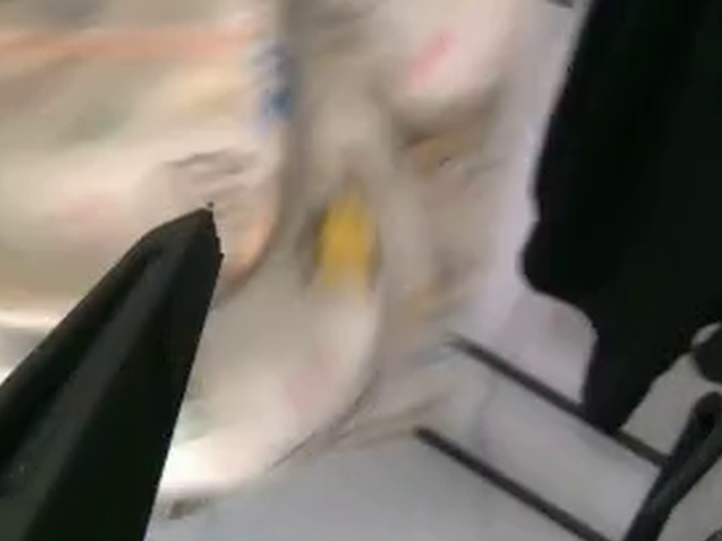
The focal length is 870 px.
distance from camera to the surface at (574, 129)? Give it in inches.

About 29.0 inches.

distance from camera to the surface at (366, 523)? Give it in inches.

About 43.1 inches.

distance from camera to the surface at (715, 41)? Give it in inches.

About 19.0 inches.

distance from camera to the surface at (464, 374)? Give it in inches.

About 47.5 inches.

